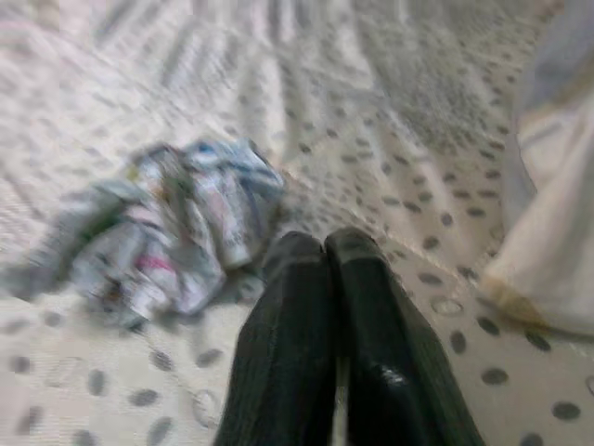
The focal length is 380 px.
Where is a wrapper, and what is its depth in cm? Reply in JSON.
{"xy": [161, 232], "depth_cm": 14.3}
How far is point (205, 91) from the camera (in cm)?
25.0
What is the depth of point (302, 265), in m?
0.075
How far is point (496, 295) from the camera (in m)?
0.129
